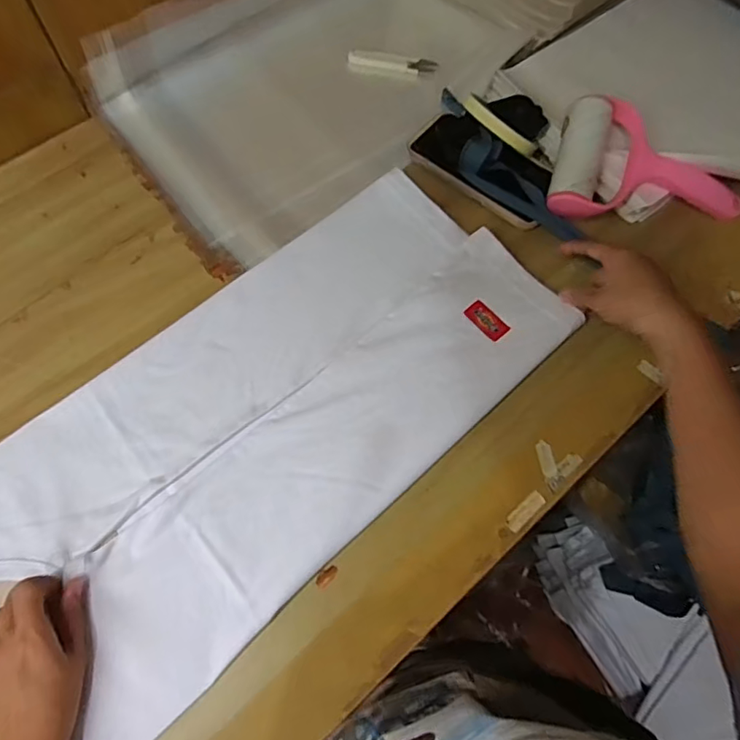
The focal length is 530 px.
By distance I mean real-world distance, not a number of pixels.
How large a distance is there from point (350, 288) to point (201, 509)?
229 millimetres

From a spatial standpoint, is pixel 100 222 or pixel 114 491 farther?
pixel 100 222

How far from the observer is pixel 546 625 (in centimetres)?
119.6

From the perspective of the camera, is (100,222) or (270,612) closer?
(270,612)

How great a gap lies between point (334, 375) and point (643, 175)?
1.146ft

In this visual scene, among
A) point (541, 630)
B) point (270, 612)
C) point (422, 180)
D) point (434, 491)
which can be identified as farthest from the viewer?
point (541, 630)

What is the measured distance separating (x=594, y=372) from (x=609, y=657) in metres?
0.53

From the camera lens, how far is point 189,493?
1.371ft

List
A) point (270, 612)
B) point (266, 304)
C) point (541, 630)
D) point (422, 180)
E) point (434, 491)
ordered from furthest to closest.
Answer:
point (541, 630) → point (422, 180) → point (266, 304) → point (434, 491) → point (270, 612)

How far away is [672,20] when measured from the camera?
598 mm

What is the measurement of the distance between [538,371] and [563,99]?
1.022 feet

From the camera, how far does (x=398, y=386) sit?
45.9 centimetres

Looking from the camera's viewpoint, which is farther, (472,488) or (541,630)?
(541,630)

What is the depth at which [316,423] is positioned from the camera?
0.44 metres

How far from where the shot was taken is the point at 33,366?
0.46 meters

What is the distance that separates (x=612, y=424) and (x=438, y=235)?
232mm

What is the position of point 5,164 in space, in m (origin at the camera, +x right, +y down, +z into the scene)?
(-0.397, -0.224, 0.536)

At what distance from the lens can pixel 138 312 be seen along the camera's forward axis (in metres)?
0.48

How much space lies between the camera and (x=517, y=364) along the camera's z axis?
47.8 cm

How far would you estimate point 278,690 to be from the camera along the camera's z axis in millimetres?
386

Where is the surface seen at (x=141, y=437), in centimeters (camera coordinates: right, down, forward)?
(-19.1, 5.6, 43.3)

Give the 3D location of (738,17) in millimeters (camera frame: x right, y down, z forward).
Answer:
(425, -410, 617)

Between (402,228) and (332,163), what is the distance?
0.12 metres
